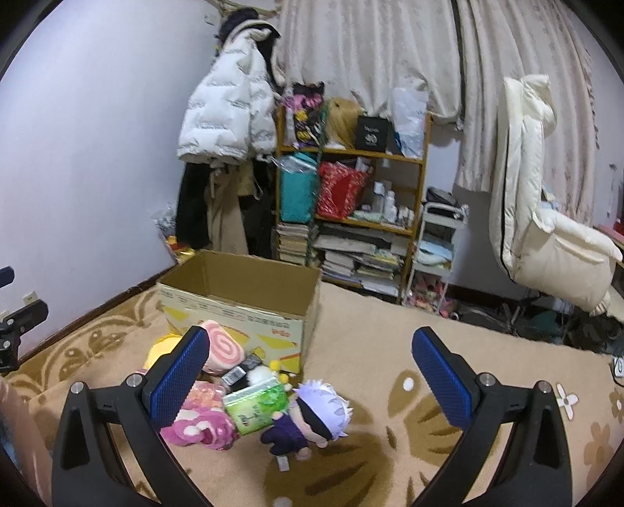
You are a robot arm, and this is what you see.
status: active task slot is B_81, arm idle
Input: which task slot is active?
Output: the active task slot is B_81.
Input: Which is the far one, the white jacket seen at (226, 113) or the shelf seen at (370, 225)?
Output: The shelf
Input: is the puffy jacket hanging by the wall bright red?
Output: no, the puffy jacket hanging there is white.
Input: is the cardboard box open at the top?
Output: yes, it's open
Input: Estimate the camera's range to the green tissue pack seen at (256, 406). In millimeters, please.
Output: 239 mm
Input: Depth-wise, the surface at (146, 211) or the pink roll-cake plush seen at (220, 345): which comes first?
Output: The pink roll-cake plush seen at (220, 345)
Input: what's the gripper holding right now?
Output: nothing, it's empty
